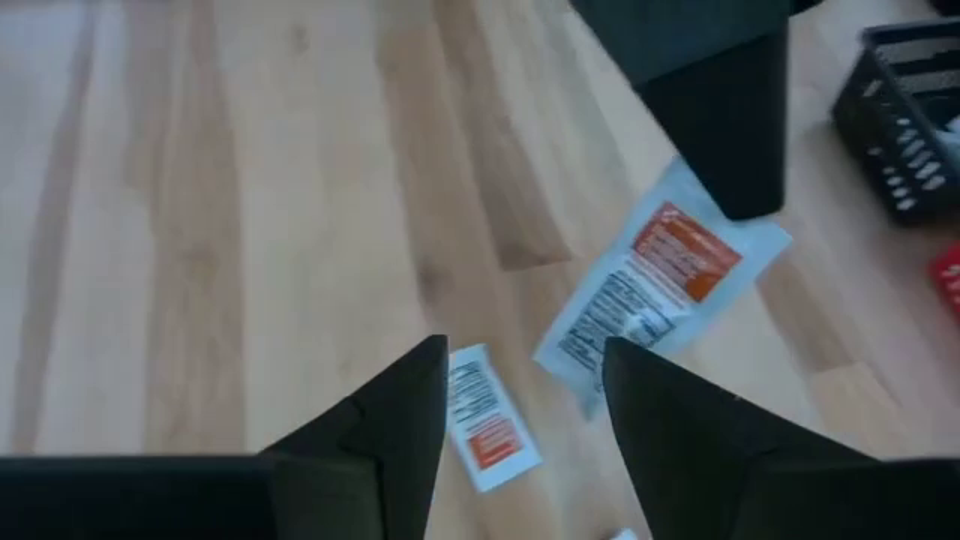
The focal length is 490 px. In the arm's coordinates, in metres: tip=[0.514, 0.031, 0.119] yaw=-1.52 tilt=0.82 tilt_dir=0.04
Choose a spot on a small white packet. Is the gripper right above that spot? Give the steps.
Small white packet: at (485, 422)
Going straight down, the gripper lands at: (501, 435)
Offset right in the image: about -0.008 m
Offset up in the image: about 0.005 m
Image right, in the arm's axes = (cos(yaw), sin(yaw)) = (cos(-1.52), sin(-1.52)) = (0.051, -0.999)
Image up, in the arm's axes = (-sin(yaw), cos(yaw)) = (0.999, 0.051)
Move = offset right * image right + offset up * image up = -0.008 * (0.051, -0.999) + 0.005 * (0.999, 0.051) = (0.005, 0.008) m
New position = tip + move = (0.514, 0.031) + (0.005, 0.008) = (0.519, 0.039) m
Distance to move = sqrt(0.005^2 + 0.008^2) = 0.009 m
Lined up (within 0.02 m)? 0.009 < 0.02, so yes
